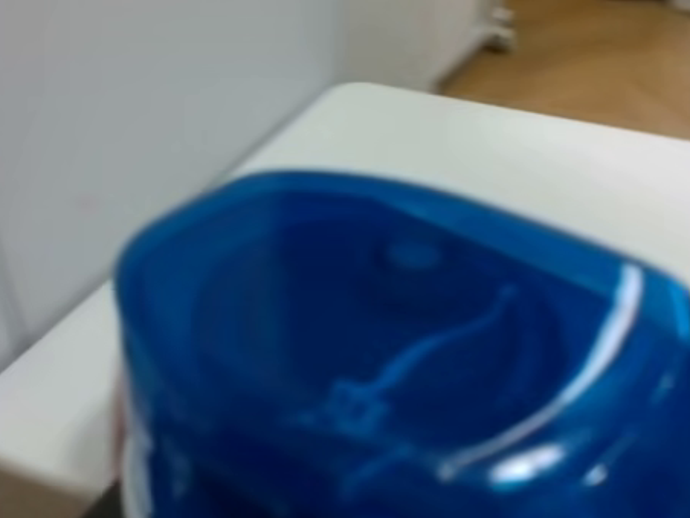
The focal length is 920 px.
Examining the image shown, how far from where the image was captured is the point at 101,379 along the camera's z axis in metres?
0.53

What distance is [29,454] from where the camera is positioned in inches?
18.99

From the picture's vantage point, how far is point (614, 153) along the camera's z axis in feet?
2.63

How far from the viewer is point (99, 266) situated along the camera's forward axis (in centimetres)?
61.8

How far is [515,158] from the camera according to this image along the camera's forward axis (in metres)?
0.79

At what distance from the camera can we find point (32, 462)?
18.83 inches

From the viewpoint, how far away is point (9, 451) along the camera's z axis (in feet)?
1.59

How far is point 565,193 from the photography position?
746 mm

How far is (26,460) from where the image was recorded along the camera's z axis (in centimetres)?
47.8
